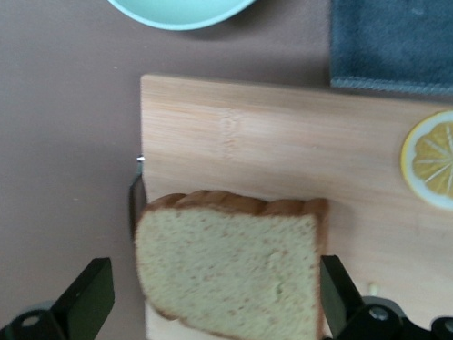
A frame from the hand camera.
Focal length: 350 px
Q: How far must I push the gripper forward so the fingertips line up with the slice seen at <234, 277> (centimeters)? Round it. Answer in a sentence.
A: Along the gripper's pointing direction, the slice seen at <234, 277> lies ahead of the fingertips by 8 cm.
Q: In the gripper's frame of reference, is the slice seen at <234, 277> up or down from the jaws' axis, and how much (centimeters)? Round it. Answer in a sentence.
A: The gripper's vertical error to the slice seen at <234, 277>, expressed in its own frame, is 5 cm down.
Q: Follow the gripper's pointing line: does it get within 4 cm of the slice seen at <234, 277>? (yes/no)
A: no
